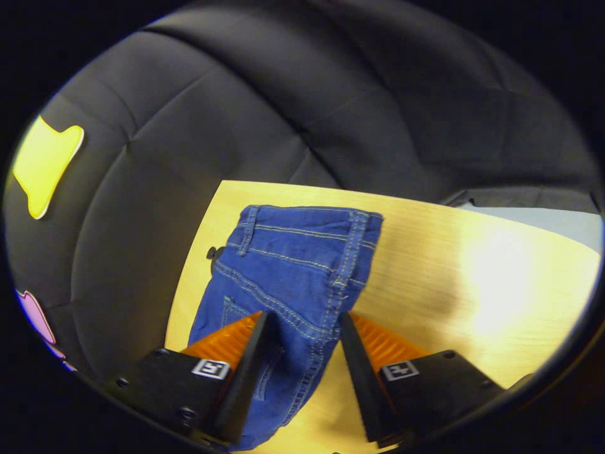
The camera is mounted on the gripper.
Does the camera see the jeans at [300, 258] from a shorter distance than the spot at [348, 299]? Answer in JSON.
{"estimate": false}

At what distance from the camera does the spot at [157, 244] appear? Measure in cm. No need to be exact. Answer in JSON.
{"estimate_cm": 30}

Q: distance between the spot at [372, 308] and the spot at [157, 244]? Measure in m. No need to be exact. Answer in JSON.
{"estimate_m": 0.36}

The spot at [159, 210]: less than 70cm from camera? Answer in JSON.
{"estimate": true}

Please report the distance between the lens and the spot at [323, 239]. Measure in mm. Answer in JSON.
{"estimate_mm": 155}

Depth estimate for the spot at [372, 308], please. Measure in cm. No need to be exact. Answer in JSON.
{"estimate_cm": 12}

